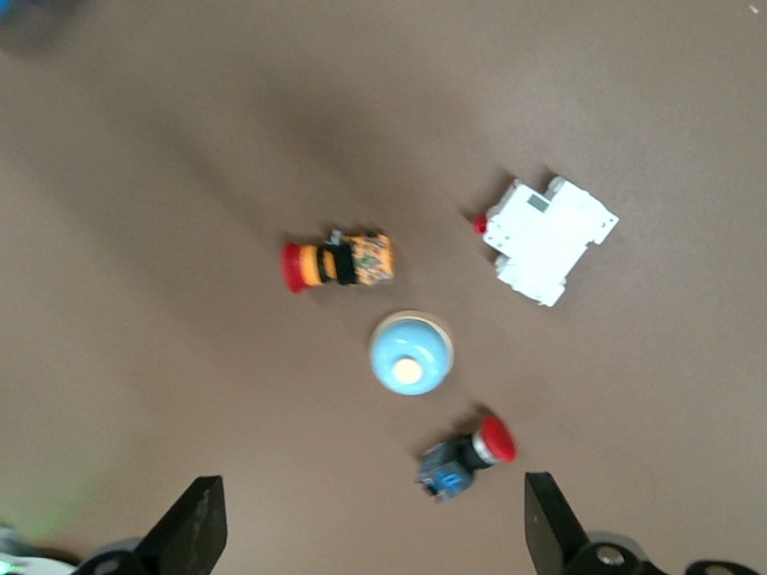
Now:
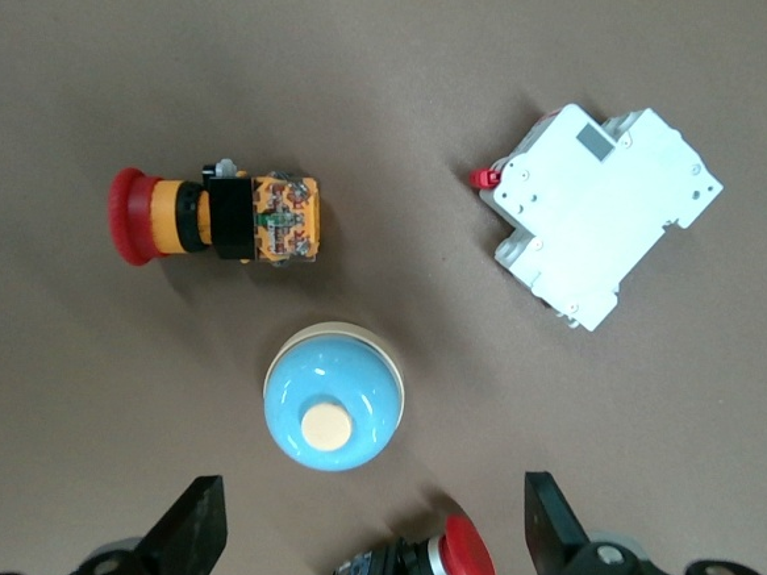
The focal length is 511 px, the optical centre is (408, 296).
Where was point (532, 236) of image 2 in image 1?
[509, 258]
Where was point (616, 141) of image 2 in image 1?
[550, 201]
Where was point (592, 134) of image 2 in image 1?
[536, 199]
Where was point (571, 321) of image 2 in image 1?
[539, 302]
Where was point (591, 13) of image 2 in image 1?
[538, 114]
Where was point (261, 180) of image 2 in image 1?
[355, 240]
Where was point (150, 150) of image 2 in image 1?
[293, 226]
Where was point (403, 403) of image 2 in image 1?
[452, 353]
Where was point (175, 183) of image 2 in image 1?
[310, 247]
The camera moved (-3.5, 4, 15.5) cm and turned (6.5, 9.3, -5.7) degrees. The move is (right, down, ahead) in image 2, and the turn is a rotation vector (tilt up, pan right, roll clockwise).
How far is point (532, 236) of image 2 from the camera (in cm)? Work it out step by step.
Match in image 1: (509, 258)
Lens distortion: small
Corrected for the turn = (509, 258) rotated by (-6.5, -9.3, 5.7) degrees = (425, 322)
Disparity in x = 425 - 532 = -107 px
Pixels from centre = 425 - 408 = 17 px
Depth = (focal length * move right - pixels from centre * move ahead) / disparity = (511 * (-3.5) - 17 * 15.5) / (-107) = (-1788.5 - 263.5) / (-107) = -2052 / (-107) = 19.2 cm
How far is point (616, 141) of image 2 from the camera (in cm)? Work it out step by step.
Match in image 1: (550, 201)
Lens distortion: small
Corrected for the turn = (550, 201) rotated by (-6.5, -9.3, 5.7) degrees = (468, 272)
Disparity in x = 468 - 616 = -148 px
Pixels from centre = 468 - 408 = 60 px
Depth = (focal length * move right - pixels from centre * move ahead) / disparity = (511 * (-3.5) - 60 * 15.5) / (-148) = (-1788.5 - 930) / (-148) = -2718.5 / (-148) = 18.4 cm
